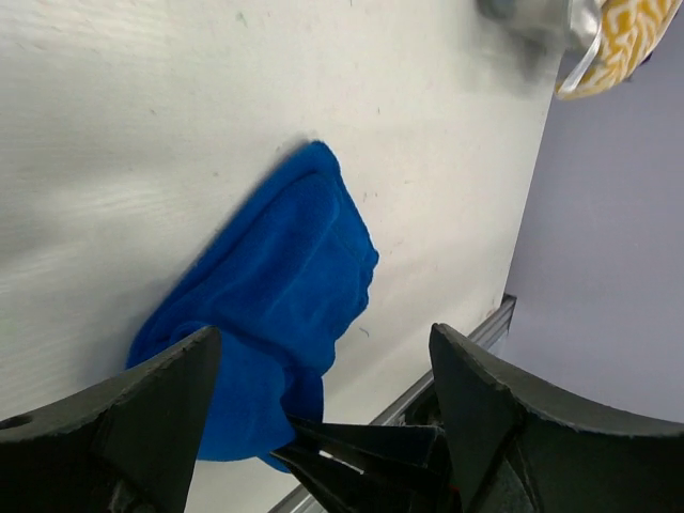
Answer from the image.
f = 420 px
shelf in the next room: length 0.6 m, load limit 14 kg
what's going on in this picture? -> a dark gripper is reaching over a pale tabletop where a crumpled blue cloth is lying, with something yellow and white patterned near the top right corner.
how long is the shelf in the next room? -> the shelf in the next room is 0.6 m long.
Which is further off, pixel x=442, y=90 or the blue towel @ x=267, y=299? -> pixel x=442, y=90
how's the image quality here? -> a bit soft and grainy
Check which of pixel x=324, y=448 and pixel x=207, y=46 is farther from the camera. -> pixel x=324, y=448
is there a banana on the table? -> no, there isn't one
